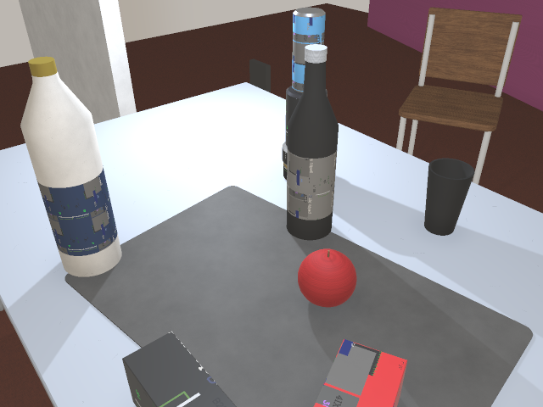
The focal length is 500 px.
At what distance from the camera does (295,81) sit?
0.87 meters

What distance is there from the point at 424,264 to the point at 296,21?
437mm

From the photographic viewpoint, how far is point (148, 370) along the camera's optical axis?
51.6 cm

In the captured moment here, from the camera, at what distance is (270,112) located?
1267mm

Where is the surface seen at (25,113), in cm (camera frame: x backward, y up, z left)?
(-63.3, 11.4, 31.0)

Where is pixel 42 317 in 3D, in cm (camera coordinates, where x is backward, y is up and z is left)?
(-68.3, -15.5, 31.0)

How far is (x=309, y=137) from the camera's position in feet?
2.36

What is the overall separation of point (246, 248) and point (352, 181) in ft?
0.94

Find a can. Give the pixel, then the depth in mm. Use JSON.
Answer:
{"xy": [305, 36], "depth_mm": 822}

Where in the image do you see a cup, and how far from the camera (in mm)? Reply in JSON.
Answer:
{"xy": [446, 194], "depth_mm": 780}

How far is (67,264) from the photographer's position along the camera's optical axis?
0.74m

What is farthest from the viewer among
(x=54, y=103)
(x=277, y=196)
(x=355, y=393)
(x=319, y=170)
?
(x=277, y=196)

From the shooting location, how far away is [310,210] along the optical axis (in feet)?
2.58

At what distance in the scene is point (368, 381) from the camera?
0.52m

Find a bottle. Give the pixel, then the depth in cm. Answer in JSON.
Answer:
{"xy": [311, 153], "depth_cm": 73.3}

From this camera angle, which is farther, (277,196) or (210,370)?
(277,196)

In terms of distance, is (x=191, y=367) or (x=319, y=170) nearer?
(x=191, y=367)

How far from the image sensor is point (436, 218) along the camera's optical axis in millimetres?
814

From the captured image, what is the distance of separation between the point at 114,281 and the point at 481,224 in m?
0.60

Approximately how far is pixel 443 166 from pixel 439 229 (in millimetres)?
103
